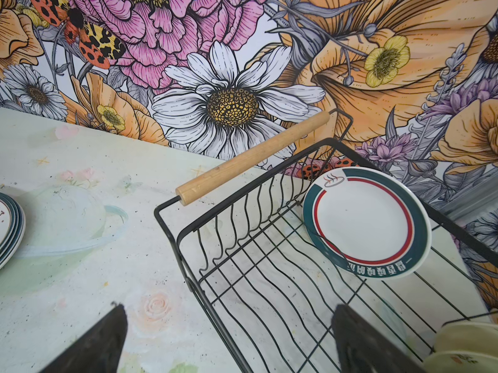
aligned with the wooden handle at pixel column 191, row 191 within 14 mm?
Nope.
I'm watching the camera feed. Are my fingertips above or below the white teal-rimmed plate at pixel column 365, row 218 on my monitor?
Below.
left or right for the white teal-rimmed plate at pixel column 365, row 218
Right.
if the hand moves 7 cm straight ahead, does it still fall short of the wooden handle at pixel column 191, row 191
Yep.
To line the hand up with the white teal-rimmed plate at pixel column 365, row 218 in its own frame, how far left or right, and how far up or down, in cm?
Right by 21.5 cm; down by 8.6 cm.
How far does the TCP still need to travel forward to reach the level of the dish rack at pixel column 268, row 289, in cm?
Roughly 18.4 cm.
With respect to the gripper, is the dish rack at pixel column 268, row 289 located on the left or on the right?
Right.
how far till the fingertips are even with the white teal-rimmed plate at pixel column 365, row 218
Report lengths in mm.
Roughly 214 mm.
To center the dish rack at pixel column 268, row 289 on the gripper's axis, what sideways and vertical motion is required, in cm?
Right by 6.6 cm; down by 19.7 cm.
